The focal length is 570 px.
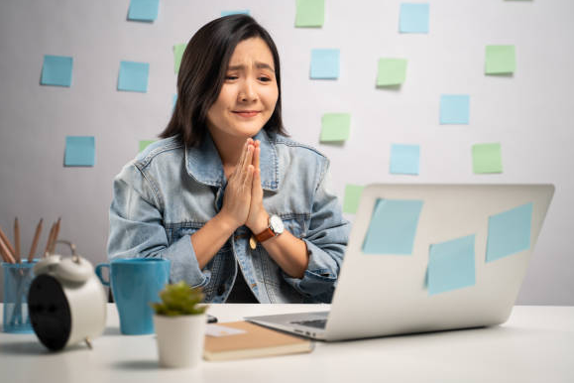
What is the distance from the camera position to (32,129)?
1989 millimetres

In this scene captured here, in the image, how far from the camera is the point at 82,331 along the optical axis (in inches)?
24.0

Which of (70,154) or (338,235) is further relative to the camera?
(70,154)

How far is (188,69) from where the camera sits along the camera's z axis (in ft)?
4.54

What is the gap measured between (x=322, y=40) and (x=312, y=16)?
0.30ft

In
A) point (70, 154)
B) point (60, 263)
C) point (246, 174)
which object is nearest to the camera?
point (60, 263)

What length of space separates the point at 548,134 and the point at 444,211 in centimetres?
168

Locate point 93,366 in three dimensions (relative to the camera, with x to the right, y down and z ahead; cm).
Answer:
(-19, 17, 57)

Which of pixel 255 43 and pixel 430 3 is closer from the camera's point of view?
pixel 255 43

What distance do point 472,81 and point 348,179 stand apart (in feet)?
1.92

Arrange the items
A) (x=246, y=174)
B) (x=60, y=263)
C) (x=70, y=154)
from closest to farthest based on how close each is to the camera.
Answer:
(x=60, y=263)
(x=246, y=174)
(x=70, y=154)

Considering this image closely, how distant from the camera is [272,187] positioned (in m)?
1.39

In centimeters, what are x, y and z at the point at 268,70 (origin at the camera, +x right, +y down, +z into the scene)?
(-5, -29, 140)

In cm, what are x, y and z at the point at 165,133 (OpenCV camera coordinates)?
(-31, -15, 146)

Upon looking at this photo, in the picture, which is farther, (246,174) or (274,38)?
(274,38)

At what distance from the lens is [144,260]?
77 centimetres

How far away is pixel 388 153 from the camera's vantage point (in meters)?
2.09

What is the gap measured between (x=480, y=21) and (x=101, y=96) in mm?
1394

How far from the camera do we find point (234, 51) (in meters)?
1.35

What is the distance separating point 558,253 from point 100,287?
6.36 ft

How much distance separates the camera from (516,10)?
2.12 metres

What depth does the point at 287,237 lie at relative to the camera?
4.21ft

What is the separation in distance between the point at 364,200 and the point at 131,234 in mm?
778
